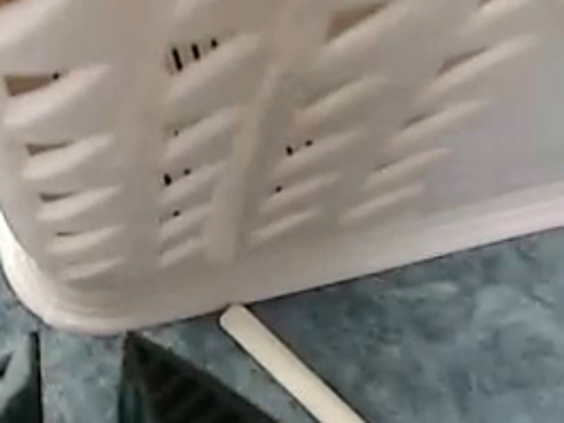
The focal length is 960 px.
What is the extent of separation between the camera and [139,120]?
0.100 metres

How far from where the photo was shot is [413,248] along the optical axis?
7.26 inches

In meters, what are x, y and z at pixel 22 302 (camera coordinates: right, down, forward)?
(-0.049, 0.017, 0.178)

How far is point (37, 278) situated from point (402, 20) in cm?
10.3

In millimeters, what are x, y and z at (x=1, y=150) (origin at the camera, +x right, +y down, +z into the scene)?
(-30, -7, 101)

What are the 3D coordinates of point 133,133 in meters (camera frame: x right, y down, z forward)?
(-0.016, -0.008, 0.102)

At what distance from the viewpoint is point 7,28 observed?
77 millimetres

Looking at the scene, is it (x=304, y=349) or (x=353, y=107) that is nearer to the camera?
(x=353, y=107)

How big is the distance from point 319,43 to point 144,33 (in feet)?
0.066

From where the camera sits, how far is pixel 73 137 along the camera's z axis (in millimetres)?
100

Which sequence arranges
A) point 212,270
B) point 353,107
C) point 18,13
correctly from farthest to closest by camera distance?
point 212,270, point 353,107, point 18,13

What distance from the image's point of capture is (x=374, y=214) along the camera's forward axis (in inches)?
6.43

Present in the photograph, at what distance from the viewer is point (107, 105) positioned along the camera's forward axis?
0.311ft

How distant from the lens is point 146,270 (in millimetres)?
154

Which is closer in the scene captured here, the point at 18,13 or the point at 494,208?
the point at 18,13

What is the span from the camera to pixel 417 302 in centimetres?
18.7

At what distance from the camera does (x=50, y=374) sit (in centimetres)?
17.5

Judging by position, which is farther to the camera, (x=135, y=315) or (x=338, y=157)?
(x=135, y=315)

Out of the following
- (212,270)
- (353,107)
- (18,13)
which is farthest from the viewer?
(212,270)

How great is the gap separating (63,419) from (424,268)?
0.241 ft

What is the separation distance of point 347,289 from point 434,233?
0.019 m

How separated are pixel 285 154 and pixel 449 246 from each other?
72mm
